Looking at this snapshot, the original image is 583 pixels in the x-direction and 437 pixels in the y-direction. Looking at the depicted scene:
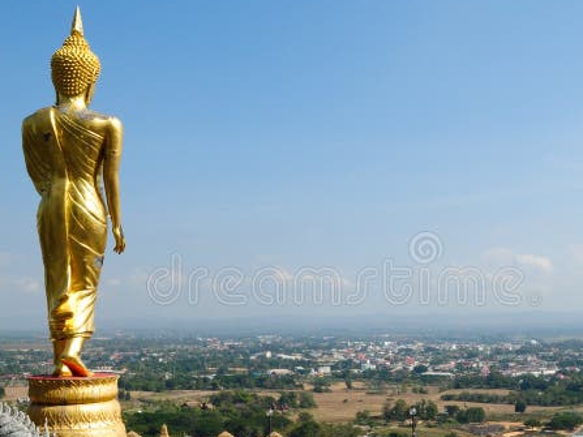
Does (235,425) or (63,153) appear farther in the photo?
(235,425)

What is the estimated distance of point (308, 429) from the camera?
7266 cm

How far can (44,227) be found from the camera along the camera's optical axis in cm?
1409

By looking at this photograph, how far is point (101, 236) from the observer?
14263 millimetres

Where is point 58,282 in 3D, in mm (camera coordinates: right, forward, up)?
(-4586, 14056, -1286)

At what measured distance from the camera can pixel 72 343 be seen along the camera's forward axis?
1363cm

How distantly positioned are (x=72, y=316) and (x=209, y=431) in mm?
56903

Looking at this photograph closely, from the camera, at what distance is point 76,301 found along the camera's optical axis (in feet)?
46.0

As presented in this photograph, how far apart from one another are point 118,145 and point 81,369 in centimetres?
444

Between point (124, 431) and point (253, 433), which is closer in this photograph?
point (124, 431)

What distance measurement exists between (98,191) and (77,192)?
0.45 meters

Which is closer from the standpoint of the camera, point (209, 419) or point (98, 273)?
point (98, 273)

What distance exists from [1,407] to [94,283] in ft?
15.8

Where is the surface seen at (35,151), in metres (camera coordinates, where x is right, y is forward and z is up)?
(-4.97, 14.13, 1.27)

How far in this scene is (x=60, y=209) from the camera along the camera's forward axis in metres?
14.0

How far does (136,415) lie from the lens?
75.2 meters

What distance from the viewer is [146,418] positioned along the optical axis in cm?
7138

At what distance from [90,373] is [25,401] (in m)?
2.36

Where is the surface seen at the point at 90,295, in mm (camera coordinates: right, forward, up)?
(-4037, 14315, -1577)

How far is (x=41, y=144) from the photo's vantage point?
14039 millimetres

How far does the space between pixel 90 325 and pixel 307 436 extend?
61221mm
